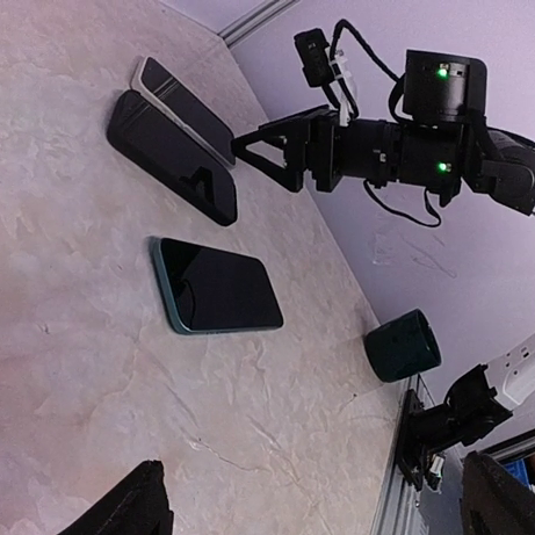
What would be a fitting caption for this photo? A black robot arm reaches over a pale tabletop where three smartphones lie.
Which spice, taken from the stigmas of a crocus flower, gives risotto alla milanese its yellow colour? Saffron
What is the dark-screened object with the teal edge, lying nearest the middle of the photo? It looks like a smartphone.
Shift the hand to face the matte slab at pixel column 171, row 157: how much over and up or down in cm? left: 11.8 centimeters; up: 3.7 centimeters
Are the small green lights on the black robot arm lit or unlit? The small green lights are lit.
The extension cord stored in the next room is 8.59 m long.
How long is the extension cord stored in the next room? The extension cord is 8.59 m long.
